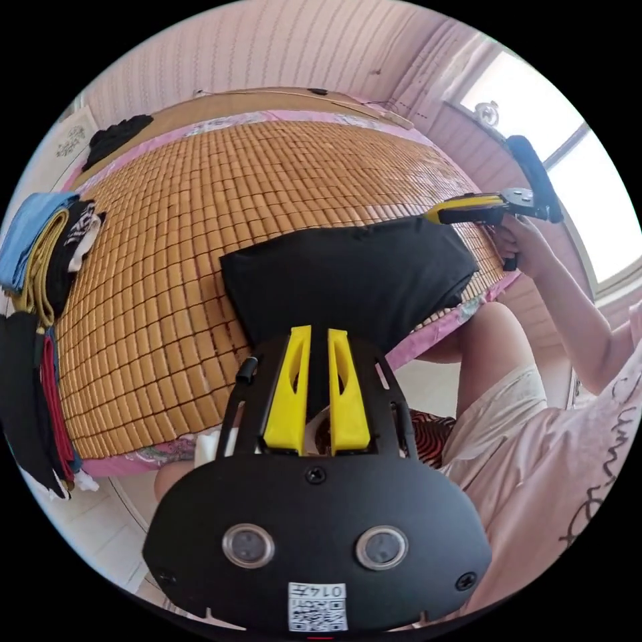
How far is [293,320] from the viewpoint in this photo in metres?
0.262

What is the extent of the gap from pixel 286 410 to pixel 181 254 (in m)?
0.320

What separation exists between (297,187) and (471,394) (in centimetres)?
58.0

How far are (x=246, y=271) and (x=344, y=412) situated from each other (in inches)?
10.10

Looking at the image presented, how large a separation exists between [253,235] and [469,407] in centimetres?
50.5

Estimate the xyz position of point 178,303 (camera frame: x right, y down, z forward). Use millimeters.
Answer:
(-214, -37, 230)

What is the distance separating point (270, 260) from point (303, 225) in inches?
4.03

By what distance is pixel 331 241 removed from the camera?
30.8 centimetres

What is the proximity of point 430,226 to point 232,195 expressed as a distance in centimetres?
46.4

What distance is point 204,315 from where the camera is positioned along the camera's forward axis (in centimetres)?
23.8

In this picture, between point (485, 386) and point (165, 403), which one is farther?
point (485, 386)

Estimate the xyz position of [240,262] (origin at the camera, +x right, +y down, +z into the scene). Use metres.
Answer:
(-0.127, -0.100, 0.263)

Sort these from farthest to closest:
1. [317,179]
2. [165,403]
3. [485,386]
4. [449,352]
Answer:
[449,352] → [317,179] → [485,386] → [165,403]

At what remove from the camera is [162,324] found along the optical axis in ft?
0.709

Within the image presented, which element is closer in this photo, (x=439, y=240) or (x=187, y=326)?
(x=187, y=326)

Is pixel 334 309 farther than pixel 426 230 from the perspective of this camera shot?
No

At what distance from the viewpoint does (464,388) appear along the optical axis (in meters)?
0.341

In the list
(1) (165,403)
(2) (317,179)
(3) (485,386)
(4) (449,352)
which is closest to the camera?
(1) (165,403)

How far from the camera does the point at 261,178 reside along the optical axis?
0.331 m

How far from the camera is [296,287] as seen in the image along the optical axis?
27.4cm

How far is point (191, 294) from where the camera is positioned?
0.239m

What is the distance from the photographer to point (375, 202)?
0.381m

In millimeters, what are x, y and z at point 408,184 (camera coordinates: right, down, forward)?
(271, -458, 462)
